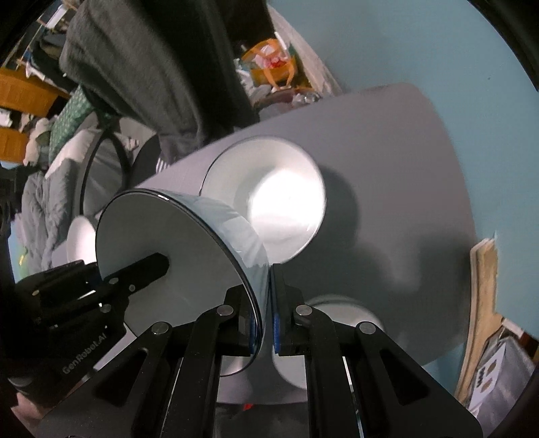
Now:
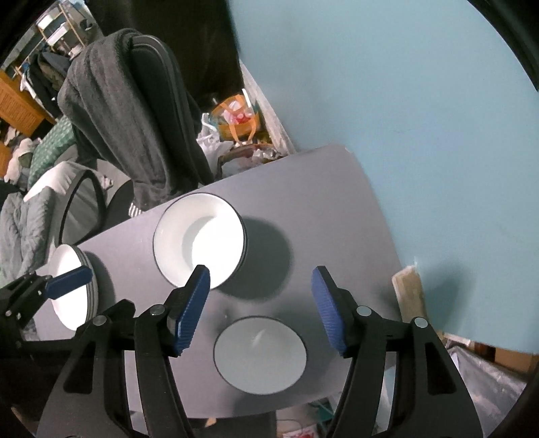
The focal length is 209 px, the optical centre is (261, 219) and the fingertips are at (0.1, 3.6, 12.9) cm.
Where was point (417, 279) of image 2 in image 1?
[495, 255]
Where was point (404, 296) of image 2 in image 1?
[481, 275]
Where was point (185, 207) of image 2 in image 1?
[239, 156]
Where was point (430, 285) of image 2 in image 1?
[506, 263]
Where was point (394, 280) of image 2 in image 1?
[472, 255]
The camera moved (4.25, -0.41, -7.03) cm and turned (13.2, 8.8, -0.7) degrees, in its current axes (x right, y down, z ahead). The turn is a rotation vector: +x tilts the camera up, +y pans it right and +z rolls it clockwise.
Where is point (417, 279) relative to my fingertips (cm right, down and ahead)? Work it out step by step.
Same point in image 1: (495, 255)
Lens distortion: too large to triangulate
Depth ~ 21.8 cm
Right of the camera ~ 21.3 cm
Down from the camera ~ 8.2 cm
From the fingertips = (right, down, depth) - fingertips = (21.3, 8.2, 21.8) - (0.1, 3.6, 12.9) = (21.2, 4.6, 8.9) cm
Between the fingers? no
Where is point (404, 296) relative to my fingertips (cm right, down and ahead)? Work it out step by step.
Same point in image 1: (481, 275)
Lens distortion: too large to triangulate
Depth ~ 21.8 cm
Right of the camera ~ 19.1 cm
Down from the camera ~ 10.4 cm
From the fingertips = (right, down, depth) - fingertips = (19.1, 10.4, 21.8) - (0.1, 3.6, 12.9) = (19.0, 6.8, 8.9) cm
Between the fingers? no
